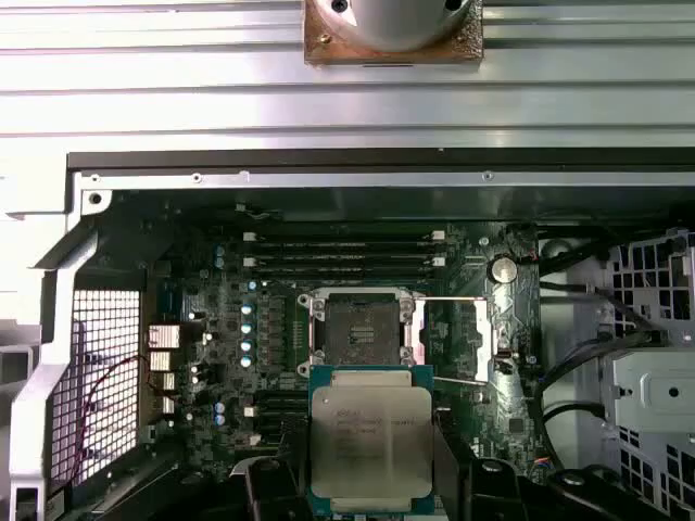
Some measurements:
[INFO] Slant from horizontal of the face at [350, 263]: 1 degree
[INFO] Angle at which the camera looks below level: 85 degrees
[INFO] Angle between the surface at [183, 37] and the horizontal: 0 degrees
